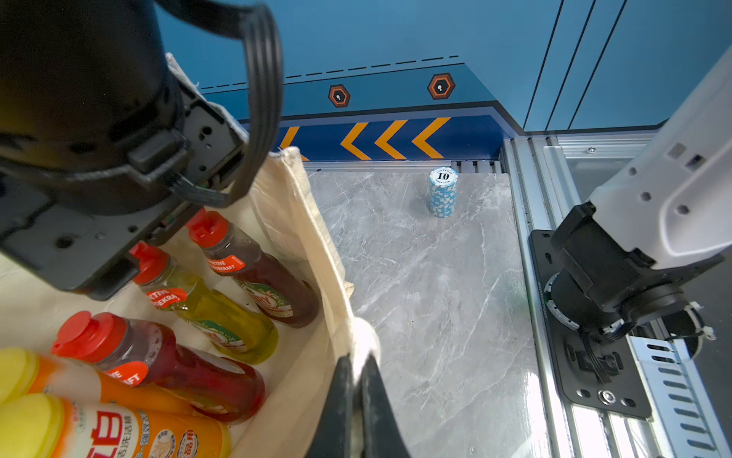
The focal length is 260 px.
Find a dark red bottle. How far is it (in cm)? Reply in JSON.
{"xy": [286, 298], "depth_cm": 28.1}
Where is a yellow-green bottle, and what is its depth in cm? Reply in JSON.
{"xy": [240, 331], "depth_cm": 28.3}
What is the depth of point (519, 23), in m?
0.37
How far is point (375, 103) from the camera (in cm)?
52.7
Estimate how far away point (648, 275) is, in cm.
18.6
